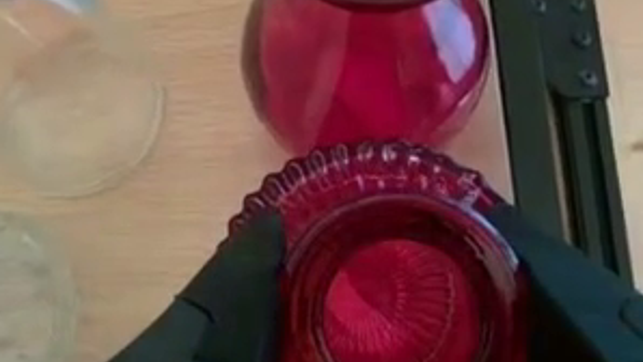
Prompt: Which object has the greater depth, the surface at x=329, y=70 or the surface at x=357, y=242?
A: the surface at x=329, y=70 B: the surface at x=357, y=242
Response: A

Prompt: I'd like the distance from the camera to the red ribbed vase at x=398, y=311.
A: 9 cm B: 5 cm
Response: A

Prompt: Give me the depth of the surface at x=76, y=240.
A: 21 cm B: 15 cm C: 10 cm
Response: A

